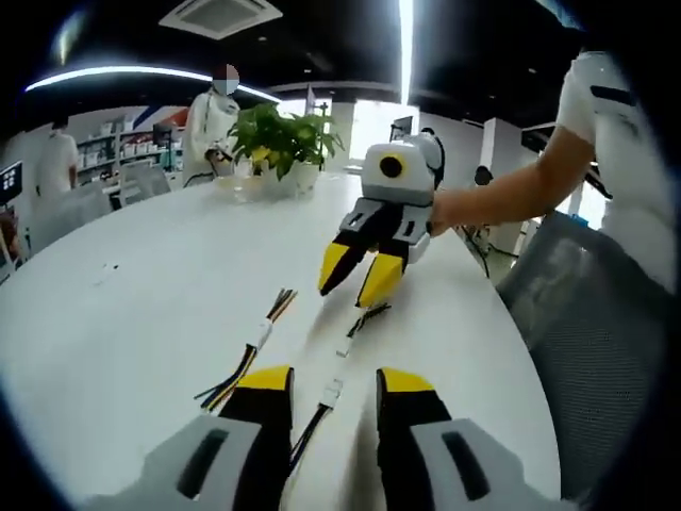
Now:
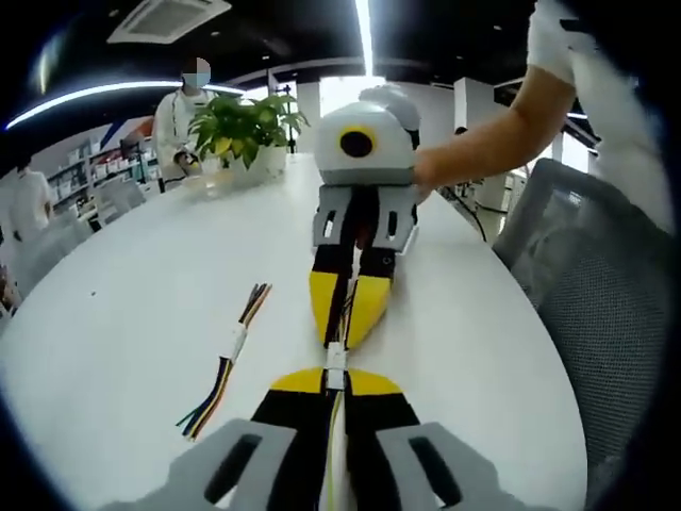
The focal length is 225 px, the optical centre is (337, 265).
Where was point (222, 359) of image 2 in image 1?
[249, 346]
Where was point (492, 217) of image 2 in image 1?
[501, 261]
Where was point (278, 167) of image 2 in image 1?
[308, 184]
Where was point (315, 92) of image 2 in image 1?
[350, 112]
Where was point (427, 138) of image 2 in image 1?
[450, 174]
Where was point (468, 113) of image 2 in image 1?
[494, 153]
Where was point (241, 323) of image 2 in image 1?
[268, 318]
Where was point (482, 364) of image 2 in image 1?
[472, 383]
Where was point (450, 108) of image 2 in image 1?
[478, 146]
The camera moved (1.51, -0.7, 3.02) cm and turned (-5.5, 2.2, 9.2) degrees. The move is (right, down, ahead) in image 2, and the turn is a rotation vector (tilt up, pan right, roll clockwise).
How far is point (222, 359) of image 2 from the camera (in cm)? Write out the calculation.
In image 1: (249, 346)
Lens distortion: too large to triangulate
Depth ≈ 14.4 cm
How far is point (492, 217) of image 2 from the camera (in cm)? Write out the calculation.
In image 1: (501, 261)
Lens distortion: too large to triangulate
Depth ≈ 324.2 cm
